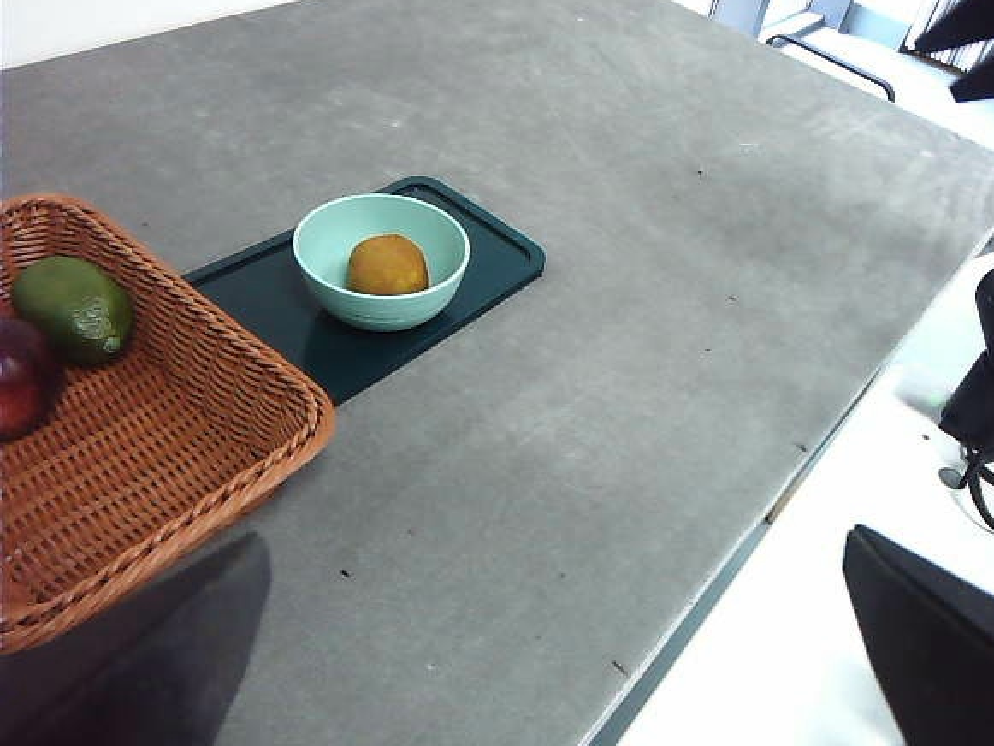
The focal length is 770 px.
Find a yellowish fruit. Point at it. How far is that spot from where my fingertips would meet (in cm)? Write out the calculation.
Where the fingertips would meet: pixel (566, 549), depth ≈ 12.3 cm
Yellowish fruit: pixel (389, 264), depth ≈ 54.3 cm
Ahead = object depth - fingertip depth = 54.3 - 12.3 = 42.0 cm
Right of the fingertips ≈ -12.1 cm
Down from the fingertips ≈ -9.9 cm
Distance = √(ahead² + right² + down²) = √(42.0² + (-12.1)² + (-9.9)²) = 44.8 cm
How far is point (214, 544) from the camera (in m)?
0.429
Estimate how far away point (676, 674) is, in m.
0.422
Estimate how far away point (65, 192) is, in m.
0.618
